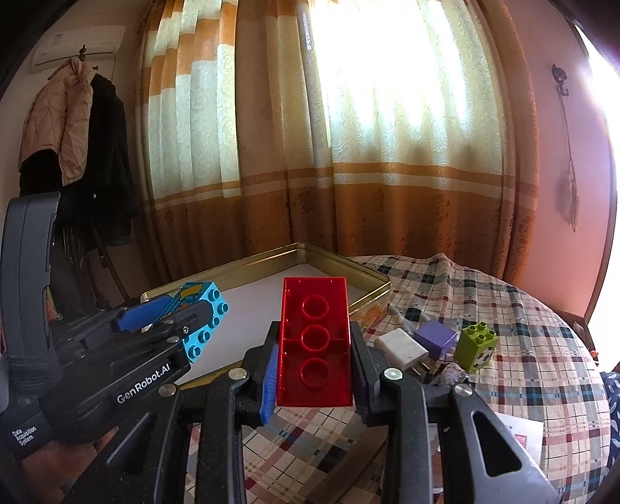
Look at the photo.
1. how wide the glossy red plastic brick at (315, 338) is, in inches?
1.2 inches
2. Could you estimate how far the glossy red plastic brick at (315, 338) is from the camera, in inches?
4.1 inches
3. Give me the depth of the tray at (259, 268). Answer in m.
0.385 metres
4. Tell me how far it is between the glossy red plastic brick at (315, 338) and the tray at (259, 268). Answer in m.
0.297 metres
